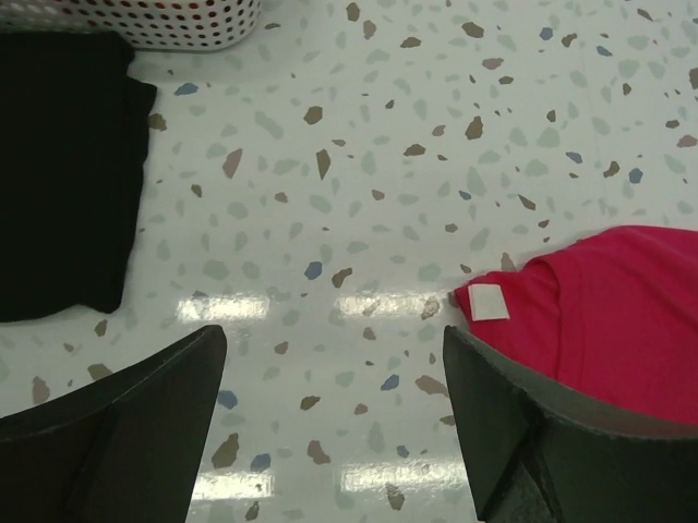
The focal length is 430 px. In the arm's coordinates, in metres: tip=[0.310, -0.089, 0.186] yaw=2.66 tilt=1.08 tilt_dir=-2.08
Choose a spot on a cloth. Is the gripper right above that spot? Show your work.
Cloth: at (73, 146)
Going straight down, the gripper lands at: (331, 353)
Gap right in the image ≈ -0.198 m
Gap up in the image ≈ 0.152 m
Image right, in the arm's axes = (cos(yaw), sin(yaw)) = (cos(2.66), sin(2.66)) = (-0.886, 0.463)
Image up, in the arm's axes = (-sin(yaw), cos(yaw)) = (-0.463, -0.886)
Move = gap right * image right + gap up * image up = -0.198 * (-0.886, 0.463) + 0.152 * (-0.463, -0.886) = (0.105, -0.226) m
New position = tip + move = (0.310, -0.089) + (0.105, -0.226) = (0.415, -0.315) m
Length of the move = sqrt(0.105^2 + (-0.226)^2) = 0.249 m
Lined up (within 0.02 m)? 0.249 >= 0.02, so no
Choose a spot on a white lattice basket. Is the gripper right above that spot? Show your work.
White lattice basket: at (166, 24)
Going straight down, the gripper lands at: (331, 353)
Gap right in the image ≈ -0.129 m
Gap up in the image ≈ 0.242 m
Image right, in the arm's axes = (cos(yaw), sin(yaw)) = (cos(2.66), sin(2.66)) = (-0.886, 0.463)
Image up, in the arm's axes = (-sin(yaw), cos(yaw)) = (-0.463, -0.886)
Move = gap right * image right + gap up * image up = -0.129 * (-0.886, 0.463) + 0.242 * (-0.463, -0.886) = (0.002, -0.274) m
New position = tip + move = (0.310, -0.089) + (0.002, -0.274) = (0.312, -0.363) m
Length of the move = sqrt(0.002^2 + (-0.274)^2) = 0.274 m
Lined up (within 0.02 m)? 0.274 >= 0.02, so no
